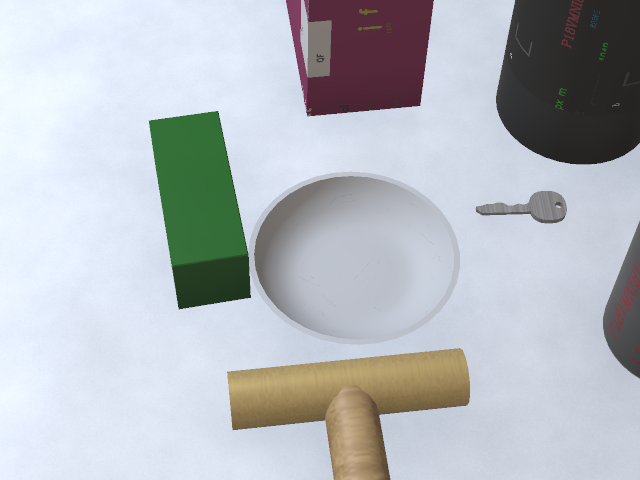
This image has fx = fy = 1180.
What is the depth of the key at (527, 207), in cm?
62.9
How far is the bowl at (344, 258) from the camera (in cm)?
58.4
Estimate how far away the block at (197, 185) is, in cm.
63.1
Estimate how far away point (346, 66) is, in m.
0.636
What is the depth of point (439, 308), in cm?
56.5
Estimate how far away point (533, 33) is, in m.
0.597
